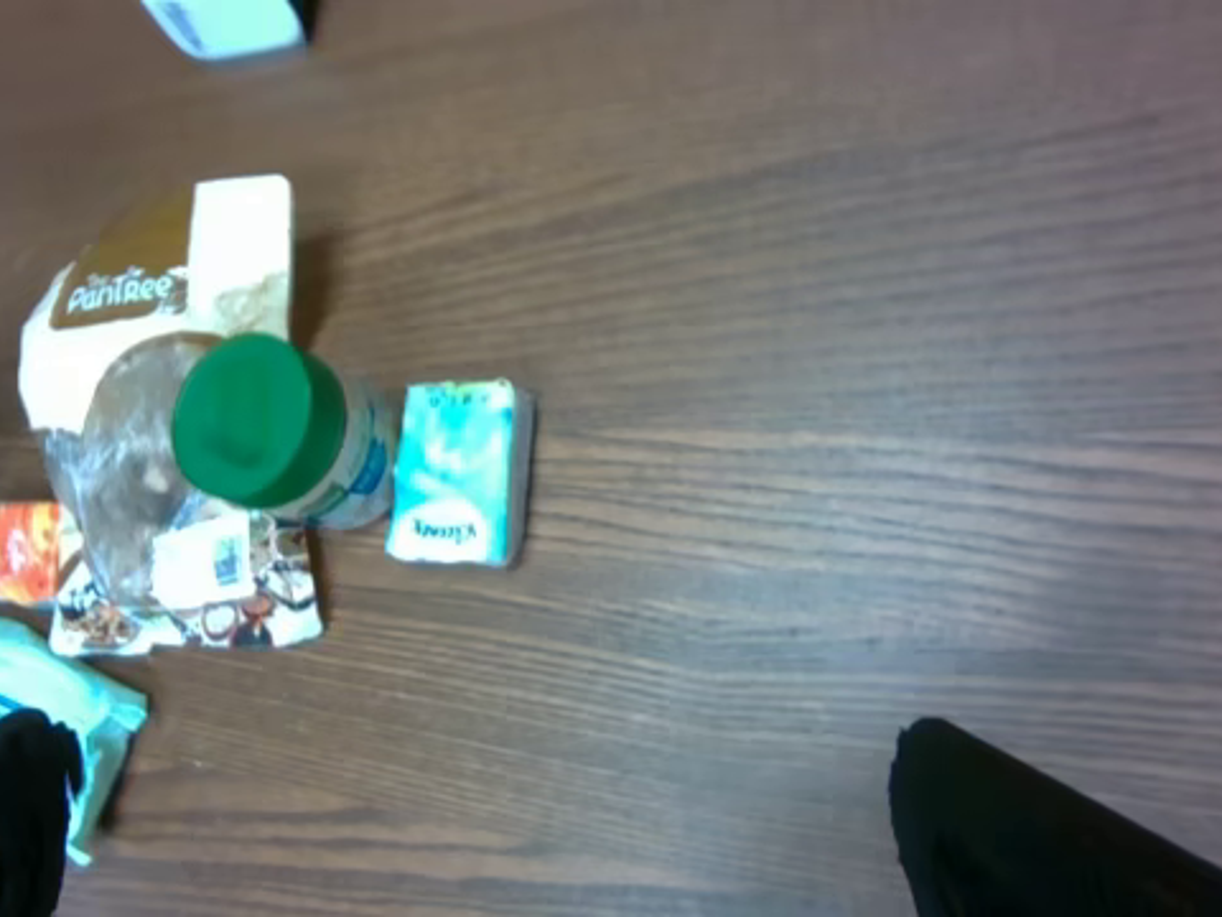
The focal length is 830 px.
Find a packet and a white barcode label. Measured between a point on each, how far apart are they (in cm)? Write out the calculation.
Packet: pixel (24, 676), depth ≈ 40.2 cm
White barcode label: pixel (204, 551), depth ≈ 37.4 cm
Gap in the image plane ≈ 11.9 cm
Depth gap = 40.2 - 37.4 = 2.8 cm
Total distance = √(gap in the image plane² + depth gap²) = √(11.9² + 2.8²) = 12.2 cm
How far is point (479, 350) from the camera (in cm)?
37.5
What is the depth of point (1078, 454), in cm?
27.5
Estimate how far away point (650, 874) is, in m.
0.296
